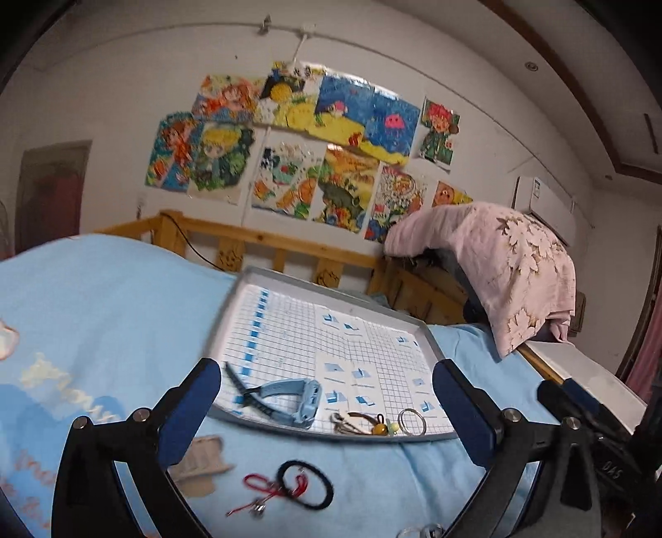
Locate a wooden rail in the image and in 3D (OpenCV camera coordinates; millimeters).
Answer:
[266, 241], at (-263, -205, 1073)

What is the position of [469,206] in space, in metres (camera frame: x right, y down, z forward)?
(0.434, -0.250, 0.664)

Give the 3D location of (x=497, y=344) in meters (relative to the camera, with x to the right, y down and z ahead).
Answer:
(0.360, 0.118, 0.444)

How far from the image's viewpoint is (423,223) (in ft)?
2.956

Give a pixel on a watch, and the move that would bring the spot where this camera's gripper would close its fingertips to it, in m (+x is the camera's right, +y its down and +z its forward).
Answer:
[289,399], offset (-0.040, 0.083, 0.120)

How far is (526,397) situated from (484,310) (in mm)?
293

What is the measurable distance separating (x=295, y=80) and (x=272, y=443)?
1.283 metres

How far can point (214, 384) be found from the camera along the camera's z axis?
9.7 centimetres

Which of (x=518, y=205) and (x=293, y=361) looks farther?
(x=518, y=205)

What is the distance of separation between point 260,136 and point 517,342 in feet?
3.855

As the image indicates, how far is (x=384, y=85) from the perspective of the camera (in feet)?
3.061

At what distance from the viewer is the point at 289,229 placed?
3.679 ft

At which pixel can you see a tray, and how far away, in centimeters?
(421, 331), 47.5 centimeters

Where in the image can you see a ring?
[411, 421]

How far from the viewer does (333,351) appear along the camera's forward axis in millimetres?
355

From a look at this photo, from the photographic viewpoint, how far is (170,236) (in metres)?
0.932

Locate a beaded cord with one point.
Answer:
[364,424]

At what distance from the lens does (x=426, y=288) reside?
929 millimetres

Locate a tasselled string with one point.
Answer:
(279, 491)

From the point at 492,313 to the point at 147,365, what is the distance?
64.2 centimetres

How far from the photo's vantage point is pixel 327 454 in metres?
0.226

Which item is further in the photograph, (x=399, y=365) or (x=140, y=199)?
(x=140, y=199)

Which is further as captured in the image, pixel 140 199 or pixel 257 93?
pixel 140 199
